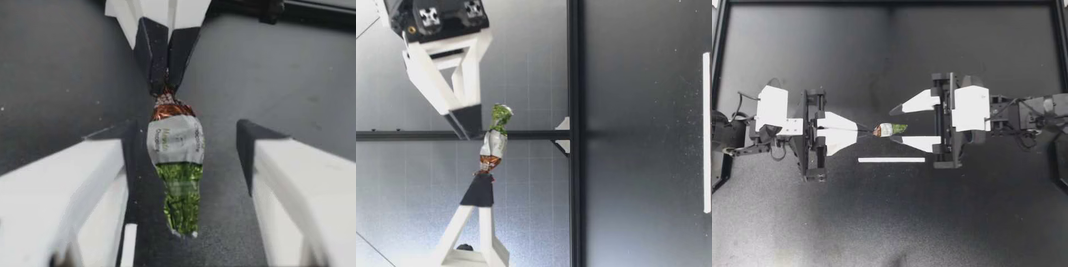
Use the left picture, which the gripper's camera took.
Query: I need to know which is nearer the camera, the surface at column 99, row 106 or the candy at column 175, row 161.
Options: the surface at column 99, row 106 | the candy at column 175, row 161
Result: the candy at column 175, row 161
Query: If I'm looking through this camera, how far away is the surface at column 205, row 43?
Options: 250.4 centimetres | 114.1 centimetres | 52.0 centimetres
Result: 52.0 centimetres
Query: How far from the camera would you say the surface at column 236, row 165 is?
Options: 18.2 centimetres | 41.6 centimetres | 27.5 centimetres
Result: 41.6 centimetres
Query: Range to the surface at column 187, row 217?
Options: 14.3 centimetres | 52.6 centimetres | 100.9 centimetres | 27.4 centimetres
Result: 14.3 centimetres
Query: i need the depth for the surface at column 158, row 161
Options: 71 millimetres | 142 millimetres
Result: 142 millimetres
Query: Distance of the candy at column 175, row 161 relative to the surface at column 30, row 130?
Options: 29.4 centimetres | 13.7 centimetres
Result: 29.4 centimetres
